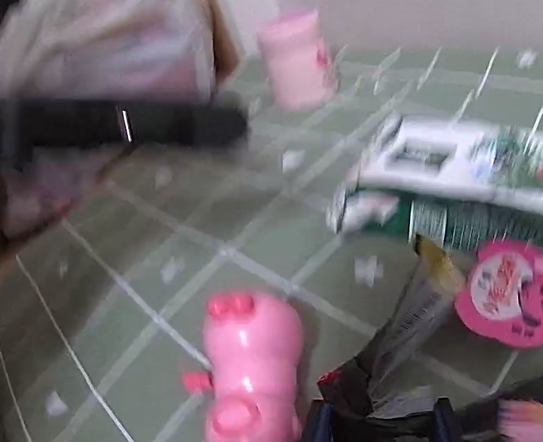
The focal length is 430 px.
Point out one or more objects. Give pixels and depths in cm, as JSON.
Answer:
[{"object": "pink toy pig", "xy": [253, 382], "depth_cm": 13.4}, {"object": "white plastic bag", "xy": [100, 21], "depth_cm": 29.8}, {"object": "crumpled dark grey wrapper", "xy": [397, 326], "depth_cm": 12.2}, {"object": "pink cup", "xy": [298, 55], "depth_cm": 30.2}]

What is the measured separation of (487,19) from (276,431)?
304 mm

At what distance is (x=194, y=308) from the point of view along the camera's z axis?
0.207 m

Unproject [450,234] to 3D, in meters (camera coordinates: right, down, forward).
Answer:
(0.075, 0.004, 0.170)

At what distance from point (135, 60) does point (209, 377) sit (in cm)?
26.9

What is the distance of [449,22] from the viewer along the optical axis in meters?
0.294

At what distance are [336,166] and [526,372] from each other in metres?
0.161

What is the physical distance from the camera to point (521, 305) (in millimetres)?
123

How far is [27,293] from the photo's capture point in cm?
28.9

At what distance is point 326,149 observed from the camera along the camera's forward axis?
26.8 centimetres

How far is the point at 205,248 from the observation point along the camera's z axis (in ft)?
0.781

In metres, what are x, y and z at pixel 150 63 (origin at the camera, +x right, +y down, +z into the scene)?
(-0.107, -0.134, 0.338)

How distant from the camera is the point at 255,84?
393 mm

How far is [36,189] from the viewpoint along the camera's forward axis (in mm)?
332

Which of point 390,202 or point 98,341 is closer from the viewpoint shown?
point 390,202

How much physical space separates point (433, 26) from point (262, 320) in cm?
28.4

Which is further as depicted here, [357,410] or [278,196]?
[278,196]
